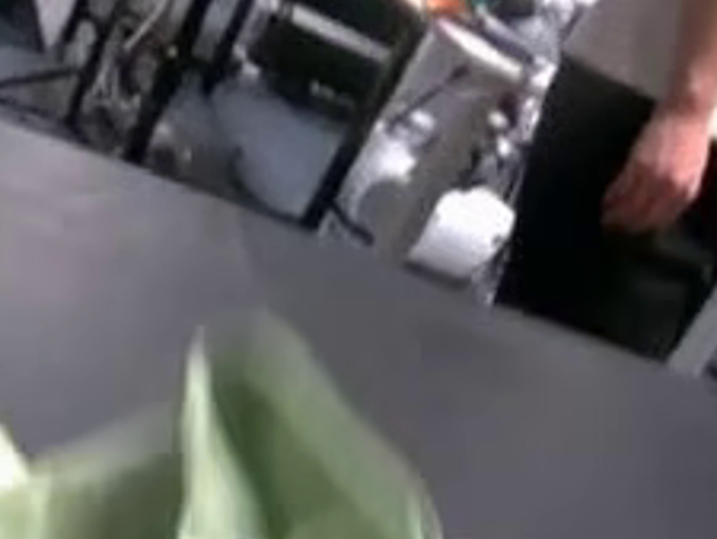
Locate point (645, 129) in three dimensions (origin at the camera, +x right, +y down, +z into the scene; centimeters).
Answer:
(29.8, -14.4, 111.2)

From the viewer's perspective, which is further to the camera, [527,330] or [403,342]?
[527,330]

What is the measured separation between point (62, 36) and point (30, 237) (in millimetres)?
2888

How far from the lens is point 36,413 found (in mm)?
382

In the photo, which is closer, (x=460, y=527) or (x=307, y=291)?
(x=460, y=527)

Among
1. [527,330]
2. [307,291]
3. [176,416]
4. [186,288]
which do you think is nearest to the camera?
[176,416]

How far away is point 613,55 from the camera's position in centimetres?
115.5

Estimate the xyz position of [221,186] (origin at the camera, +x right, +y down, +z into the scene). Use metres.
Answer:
(-0.379, -0.223, 2.881)

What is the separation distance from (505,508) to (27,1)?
3.153 meters

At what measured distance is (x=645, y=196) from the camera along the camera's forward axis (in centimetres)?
108.1

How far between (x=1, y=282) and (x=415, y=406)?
0.712 ft

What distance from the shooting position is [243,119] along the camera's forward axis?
346.2 centimetres

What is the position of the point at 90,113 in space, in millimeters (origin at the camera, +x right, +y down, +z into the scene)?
(-665, -383, 2592)

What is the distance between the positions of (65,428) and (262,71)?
12.248ft

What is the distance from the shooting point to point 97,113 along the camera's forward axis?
102.34 inches

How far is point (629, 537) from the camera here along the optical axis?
1.765 feet

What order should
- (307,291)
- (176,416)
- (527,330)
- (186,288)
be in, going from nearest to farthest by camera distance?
(176,416)
(186,288)
(307,291)
(527,330)

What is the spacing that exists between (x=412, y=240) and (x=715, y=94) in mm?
892

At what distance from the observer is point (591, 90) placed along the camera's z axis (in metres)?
1.175

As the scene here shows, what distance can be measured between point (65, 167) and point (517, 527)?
0.300m

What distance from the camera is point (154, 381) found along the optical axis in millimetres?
437

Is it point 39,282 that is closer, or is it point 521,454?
point 39,282

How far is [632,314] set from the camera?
1125 mm
